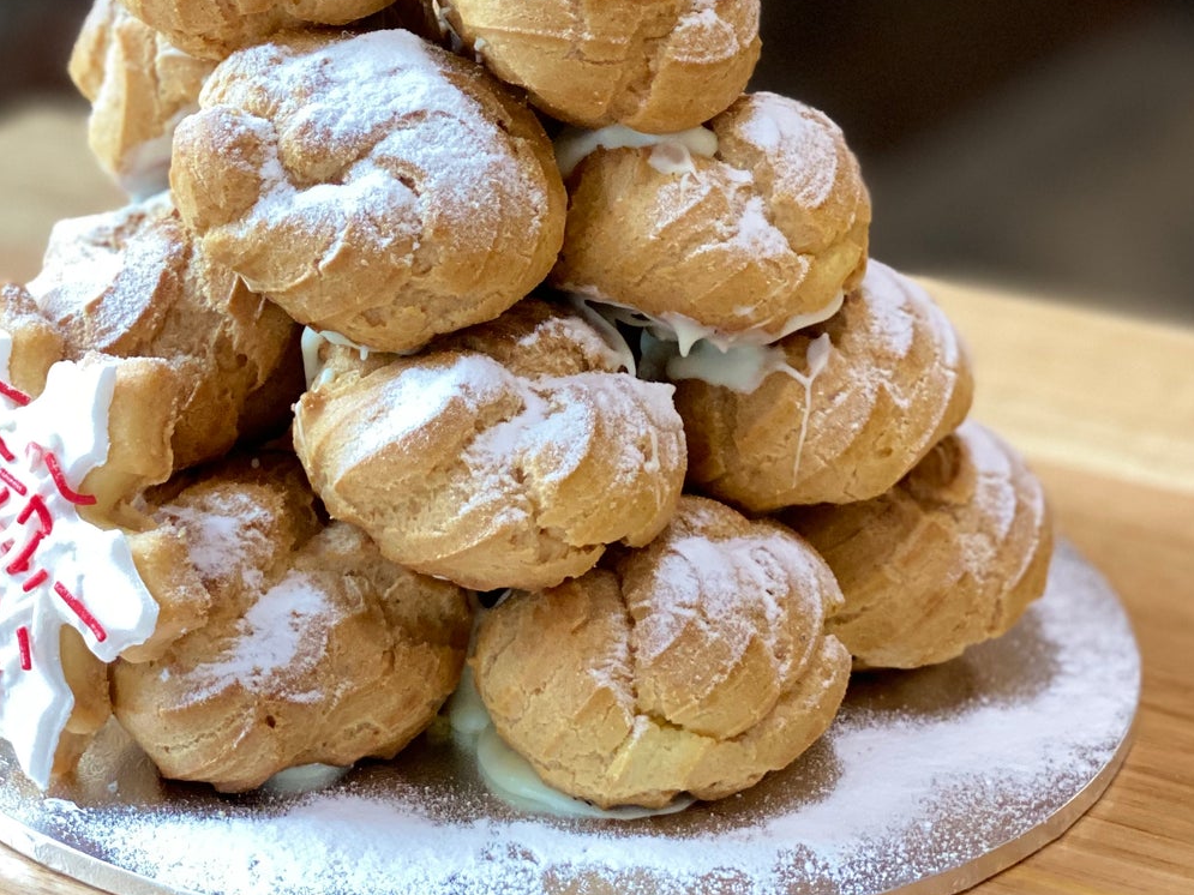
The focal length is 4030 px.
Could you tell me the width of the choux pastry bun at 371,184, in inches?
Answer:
About 2.5 in
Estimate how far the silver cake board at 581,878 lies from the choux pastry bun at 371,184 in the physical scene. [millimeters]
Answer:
About 117 mm
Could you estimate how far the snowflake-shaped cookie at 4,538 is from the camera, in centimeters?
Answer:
About 66.4 cm
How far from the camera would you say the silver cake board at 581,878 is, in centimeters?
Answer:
About 64.9 cm
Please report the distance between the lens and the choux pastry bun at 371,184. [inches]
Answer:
About 25.5 in
